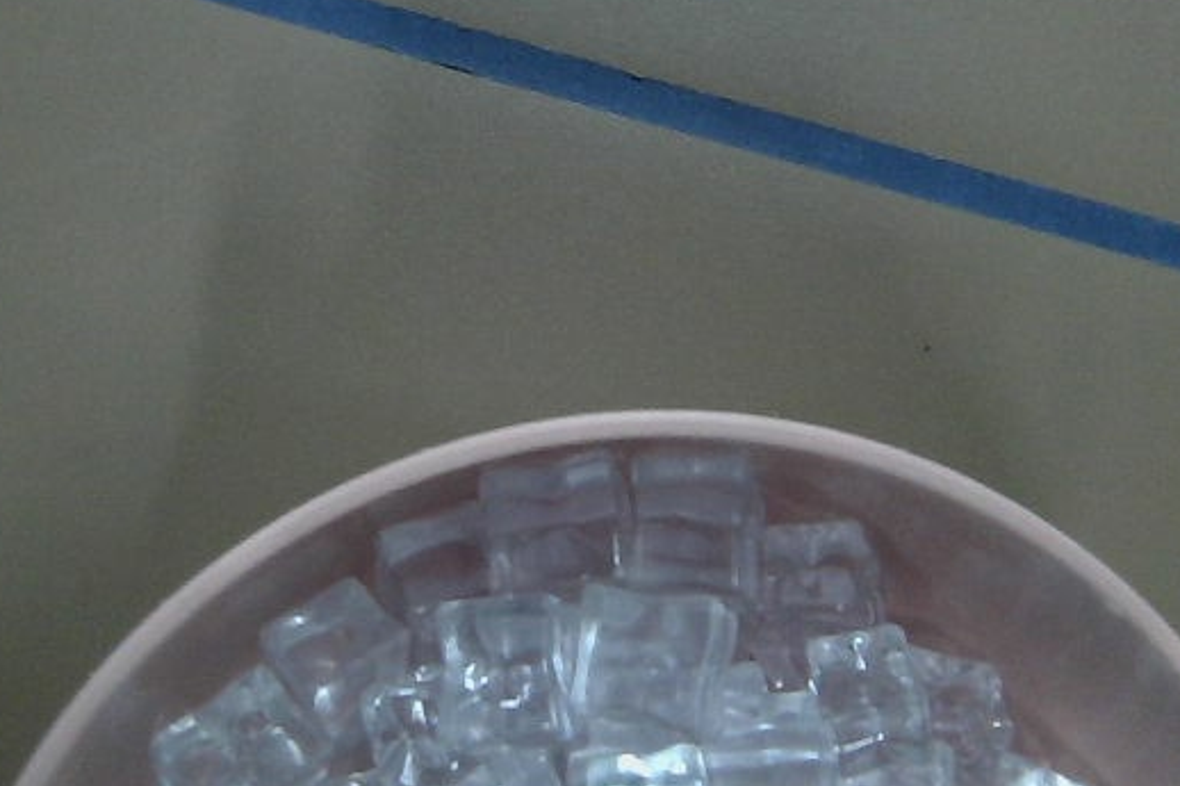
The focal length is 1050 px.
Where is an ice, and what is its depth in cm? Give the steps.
Position in the image: (338, 643)
Edge pixels: (298, 696), (391, 619)
Size in the image = √((391 - 298)² + (696 - 619)²) = 121 px
Real size ≈ 2.3 cm
Depth = focal length · real size / size in the image = 1050 · 2.3 / 121 = 20.0 cm
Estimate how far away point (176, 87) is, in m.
0.237
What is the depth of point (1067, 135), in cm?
24.6
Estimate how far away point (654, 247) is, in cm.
24.3
